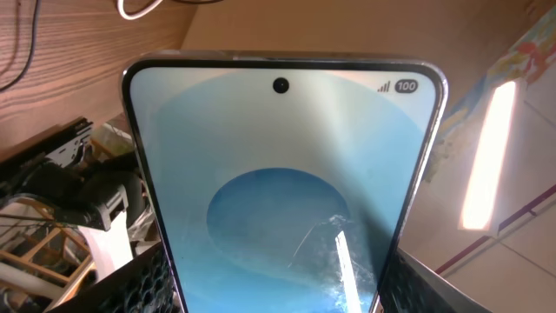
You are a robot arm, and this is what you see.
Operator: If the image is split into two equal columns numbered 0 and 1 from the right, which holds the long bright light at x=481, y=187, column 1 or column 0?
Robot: column 0
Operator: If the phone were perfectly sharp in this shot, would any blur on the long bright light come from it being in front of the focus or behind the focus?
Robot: behind the focus
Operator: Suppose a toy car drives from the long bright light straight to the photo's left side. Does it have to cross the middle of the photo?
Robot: yes
